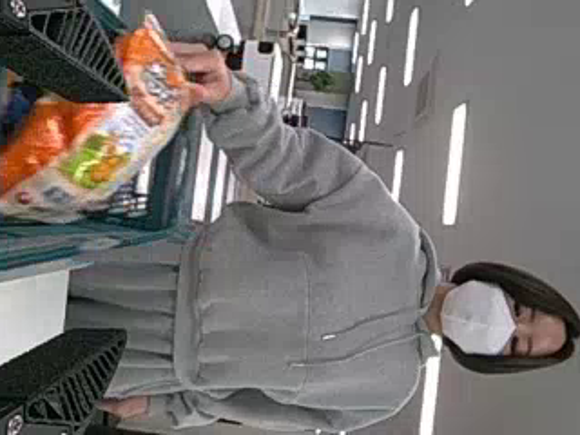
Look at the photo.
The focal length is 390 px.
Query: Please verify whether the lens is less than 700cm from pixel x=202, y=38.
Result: Yes
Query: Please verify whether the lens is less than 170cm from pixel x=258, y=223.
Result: Yes
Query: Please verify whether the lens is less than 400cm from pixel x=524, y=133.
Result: Yes
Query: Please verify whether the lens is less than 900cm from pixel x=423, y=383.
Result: Yes
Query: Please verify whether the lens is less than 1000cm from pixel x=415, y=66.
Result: Yes
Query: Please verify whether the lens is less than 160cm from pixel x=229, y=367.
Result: Yes
